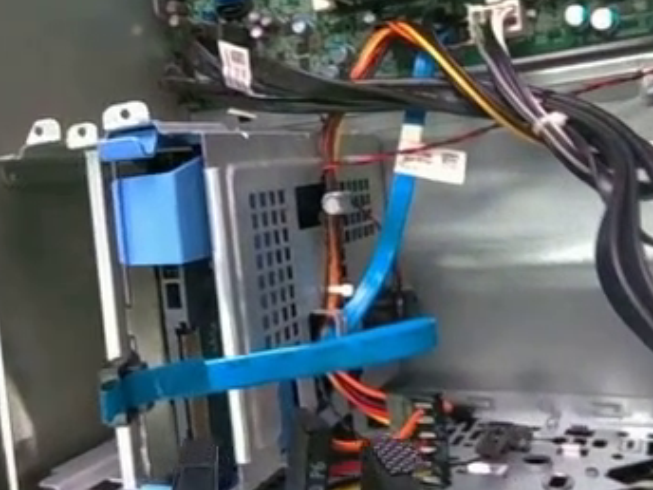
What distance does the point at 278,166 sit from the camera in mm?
256

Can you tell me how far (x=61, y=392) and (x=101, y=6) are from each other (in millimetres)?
162

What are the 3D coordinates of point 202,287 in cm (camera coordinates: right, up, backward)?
(-3.7, -1.3, -22.5)

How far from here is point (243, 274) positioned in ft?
0.76

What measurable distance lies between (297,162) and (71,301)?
0.339 ft

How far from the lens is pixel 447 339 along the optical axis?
0.35 meters

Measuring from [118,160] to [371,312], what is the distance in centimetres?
12.3

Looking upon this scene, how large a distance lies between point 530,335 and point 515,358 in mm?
12

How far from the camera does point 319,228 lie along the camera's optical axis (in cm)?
28.4

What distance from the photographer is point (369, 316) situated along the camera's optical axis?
0.977 ft

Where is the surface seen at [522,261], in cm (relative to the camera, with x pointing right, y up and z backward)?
(8.3, -0.6, -33.3)

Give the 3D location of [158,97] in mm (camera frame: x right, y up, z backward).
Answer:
(-80, 70, -350)

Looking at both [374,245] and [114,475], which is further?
[374,245]

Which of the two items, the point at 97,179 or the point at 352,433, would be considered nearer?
the point at 97,179

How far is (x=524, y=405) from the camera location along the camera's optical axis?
0.34 meters

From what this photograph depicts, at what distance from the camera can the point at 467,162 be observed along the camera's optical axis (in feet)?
1.11

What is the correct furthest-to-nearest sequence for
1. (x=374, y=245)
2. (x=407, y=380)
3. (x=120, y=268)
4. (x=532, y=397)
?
(x=407, y=380), (x=532, y=397), (x=374, y=245), (x=120, y=268)

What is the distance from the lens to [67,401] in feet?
0.91

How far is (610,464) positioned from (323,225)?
5.19 inches

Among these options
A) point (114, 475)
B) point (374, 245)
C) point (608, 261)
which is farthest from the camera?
point (374, 245)

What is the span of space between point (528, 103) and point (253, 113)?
0.347ft

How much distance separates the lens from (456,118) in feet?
0.92

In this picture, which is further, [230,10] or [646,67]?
[230,10]
